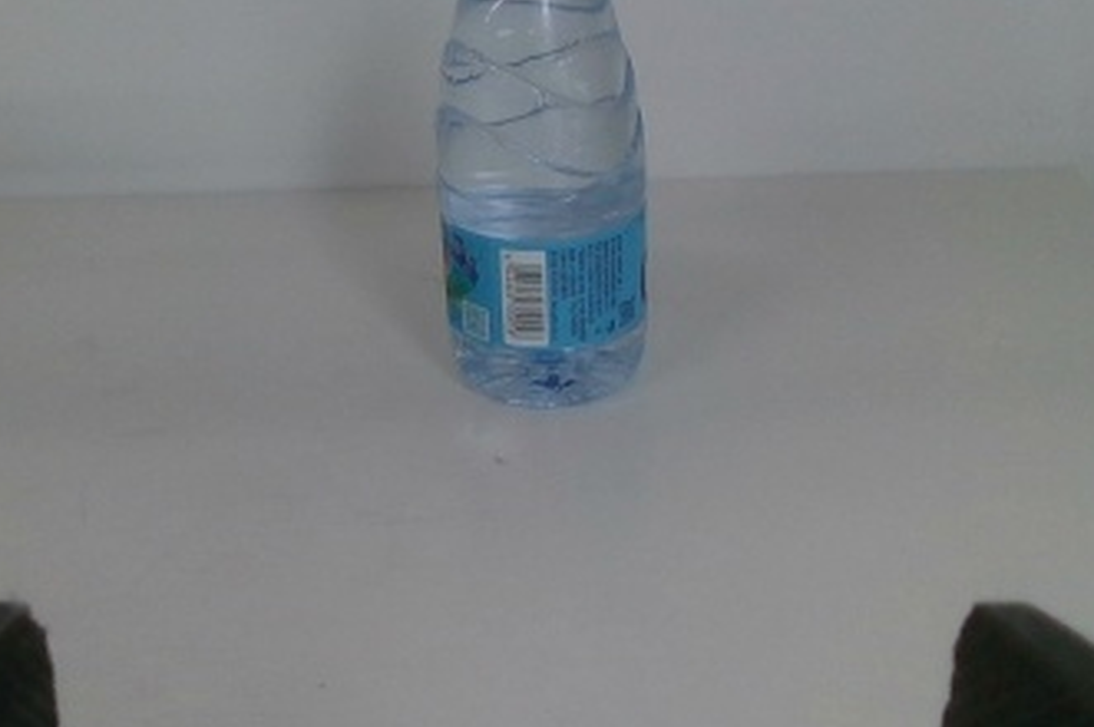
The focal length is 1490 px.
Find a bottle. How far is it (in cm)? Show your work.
Position in the image: (537, 77)
Edges: (437, 134), (642, 130)
Size in pixels = sqrt((642 - 437)^2 + (134 - 130)^2) = 205 px
Actual size ≈ 6.4 cm
Depth = focal length * actual size / size in pixels = 1490 * 6.4 / 205 = 46.5 cm
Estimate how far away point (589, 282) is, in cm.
46.9
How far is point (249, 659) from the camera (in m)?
0.387
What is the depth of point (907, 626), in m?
0.384
